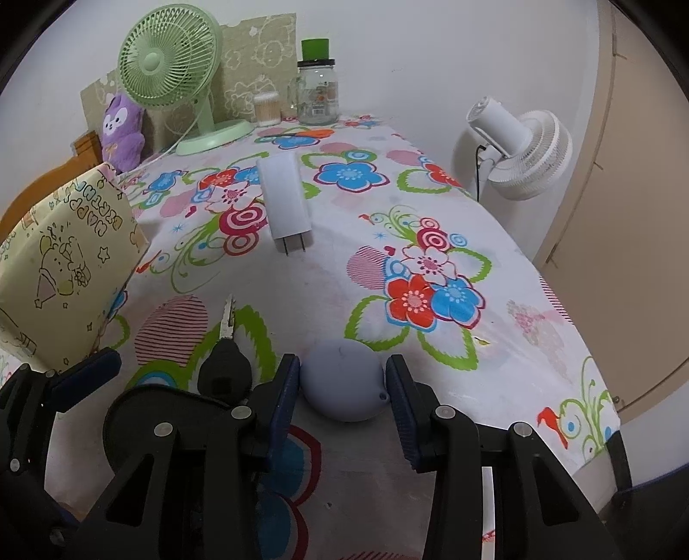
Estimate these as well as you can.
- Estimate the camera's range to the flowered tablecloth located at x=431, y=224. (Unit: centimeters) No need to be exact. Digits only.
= 21
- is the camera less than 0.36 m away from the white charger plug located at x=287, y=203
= yep
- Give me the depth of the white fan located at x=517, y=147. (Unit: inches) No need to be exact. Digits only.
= 18
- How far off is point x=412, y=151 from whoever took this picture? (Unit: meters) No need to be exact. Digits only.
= 0.34
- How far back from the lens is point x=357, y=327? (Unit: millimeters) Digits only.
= 147
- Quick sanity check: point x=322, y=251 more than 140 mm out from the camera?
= yep
